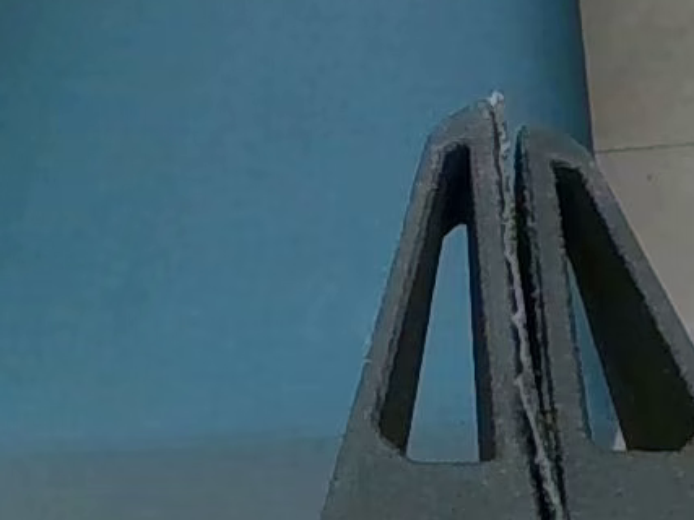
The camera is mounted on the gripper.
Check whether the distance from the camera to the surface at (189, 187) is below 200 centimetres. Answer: yes
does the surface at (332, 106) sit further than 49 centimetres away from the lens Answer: yes
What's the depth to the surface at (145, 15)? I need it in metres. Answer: 0.871 metres
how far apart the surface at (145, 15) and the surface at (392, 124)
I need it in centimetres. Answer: 26.0 centimetres
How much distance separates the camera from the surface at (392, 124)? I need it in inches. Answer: 29.1 inches
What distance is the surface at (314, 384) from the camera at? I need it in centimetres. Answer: 64.4 centimetres
